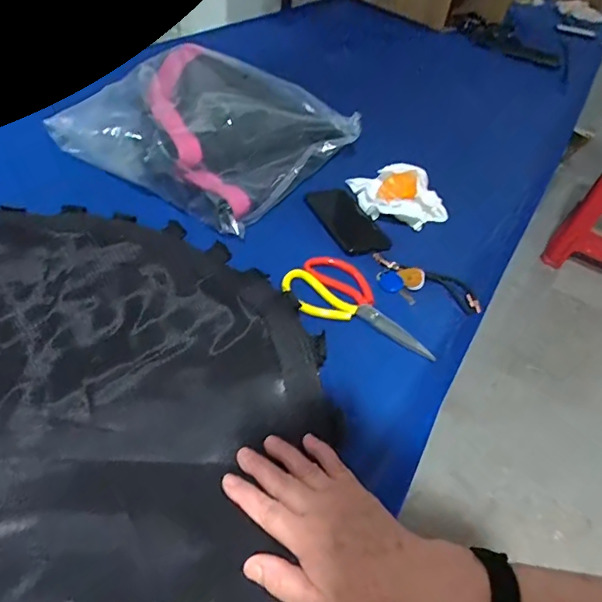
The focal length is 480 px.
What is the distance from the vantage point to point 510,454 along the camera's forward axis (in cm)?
136.3

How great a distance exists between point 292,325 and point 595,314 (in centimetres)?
178.6

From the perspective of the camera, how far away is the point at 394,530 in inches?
15.17

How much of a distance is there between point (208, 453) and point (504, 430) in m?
1.171

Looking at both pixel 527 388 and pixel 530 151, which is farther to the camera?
pixel 527 388

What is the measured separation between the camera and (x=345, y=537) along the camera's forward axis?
36.8 centimetres

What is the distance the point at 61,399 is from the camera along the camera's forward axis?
0.464m

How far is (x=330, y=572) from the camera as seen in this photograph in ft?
1.160

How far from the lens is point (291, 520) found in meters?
0.389

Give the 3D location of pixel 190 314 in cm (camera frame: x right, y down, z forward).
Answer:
(-12.9, 1.6, 56.5)

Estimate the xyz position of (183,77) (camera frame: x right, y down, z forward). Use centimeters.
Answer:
(-21.1, -40.0, 86.8)

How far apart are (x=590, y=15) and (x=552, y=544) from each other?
6.075 ft

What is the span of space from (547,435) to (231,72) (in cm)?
126.5

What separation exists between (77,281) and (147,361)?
16.1cm

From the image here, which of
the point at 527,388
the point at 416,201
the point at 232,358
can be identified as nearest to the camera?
the point at 232,358

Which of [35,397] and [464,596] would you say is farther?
[35,397]

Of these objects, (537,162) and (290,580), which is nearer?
(290,580)

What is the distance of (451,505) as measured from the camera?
1.176 metres

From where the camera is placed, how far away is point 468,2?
6.227ft

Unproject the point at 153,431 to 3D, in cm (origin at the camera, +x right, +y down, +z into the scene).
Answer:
(-14.1, 12.4, 46.0)

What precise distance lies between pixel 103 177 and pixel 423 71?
0.825 metres

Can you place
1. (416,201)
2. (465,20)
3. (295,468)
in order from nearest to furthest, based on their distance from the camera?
(295,468)
(416,201)
(465,20)

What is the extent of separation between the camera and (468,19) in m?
1.750
